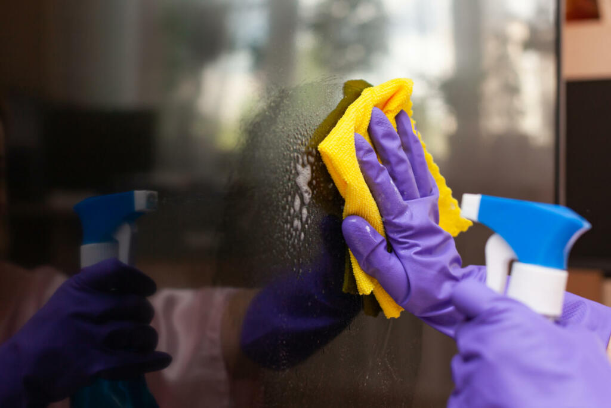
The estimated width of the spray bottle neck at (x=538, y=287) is 0.038 m.
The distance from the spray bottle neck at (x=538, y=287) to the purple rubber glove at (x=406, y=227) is 0.154 m.
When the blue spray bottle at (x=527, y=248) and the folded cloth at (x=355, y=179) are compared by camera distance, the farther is the folded cloth.
